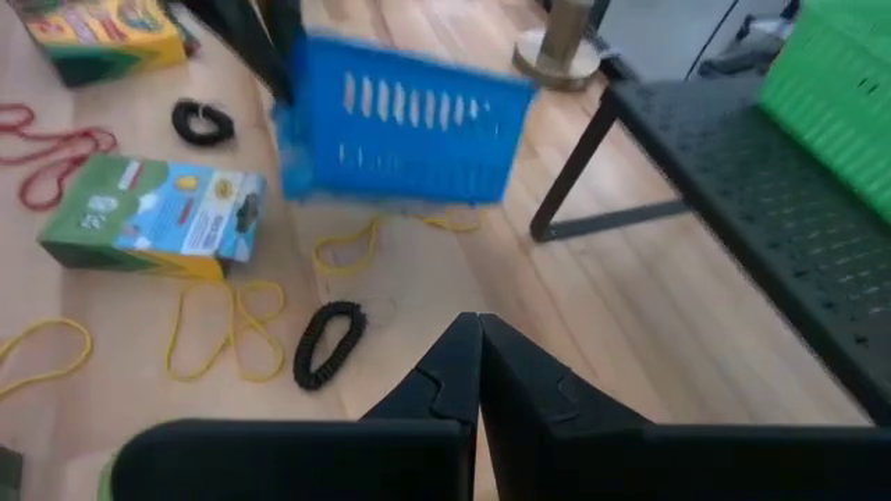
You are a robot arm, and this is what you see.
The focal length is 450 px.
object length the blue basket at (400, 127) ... 123mm
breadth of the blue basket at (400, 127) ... 67mm
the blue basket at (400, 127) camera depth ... 213mm
